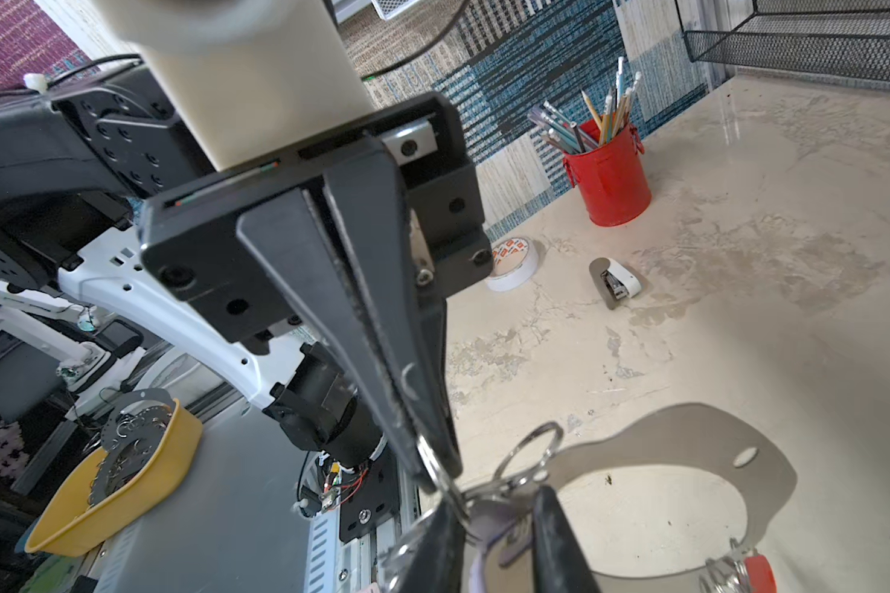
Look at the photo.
Question: how far do I still have to push forward to be even with the red plastic-headed key located at (757, 580)
I need it in centimeters.
Answer: 8.8 centimeters.

Question: distance left right from fingers to the red plastic-headed key located at (757, 580) in centimeters?
Answer: 16.2 centimeters to the right.

